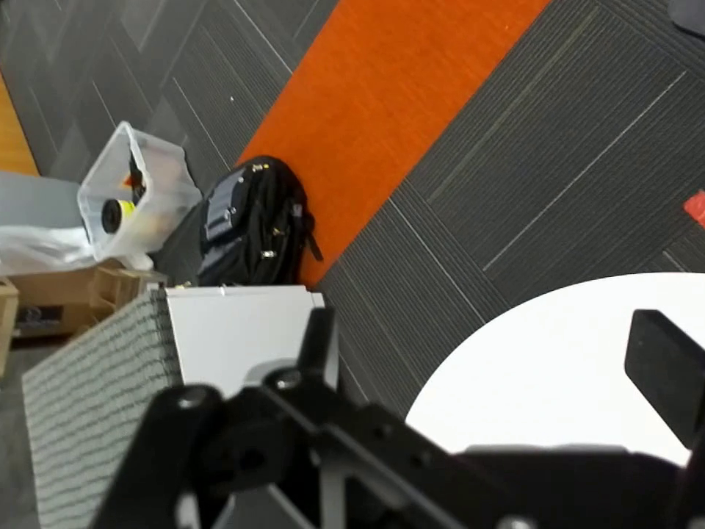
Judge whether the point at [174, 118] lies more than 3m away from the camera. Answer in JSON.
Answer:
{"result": false}
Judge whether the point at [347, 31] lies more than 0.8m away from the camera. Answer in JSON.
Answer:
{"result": true}
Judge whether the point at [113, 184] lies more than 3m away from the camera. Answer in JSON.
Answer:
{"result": false}
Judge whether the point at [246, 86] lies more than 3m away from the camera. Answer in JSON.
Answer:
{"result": false}
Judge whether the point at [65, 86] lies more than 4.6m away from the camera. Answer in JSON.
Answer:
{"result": false}
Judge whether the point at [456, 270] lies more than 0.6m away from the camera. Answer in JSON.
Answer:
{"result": true}
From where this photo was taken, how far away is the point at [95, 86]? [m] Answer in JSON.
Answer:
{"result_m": 2.62}
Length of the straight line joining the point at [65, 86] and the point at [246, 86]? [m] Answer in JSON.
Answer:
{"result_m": 1.45}
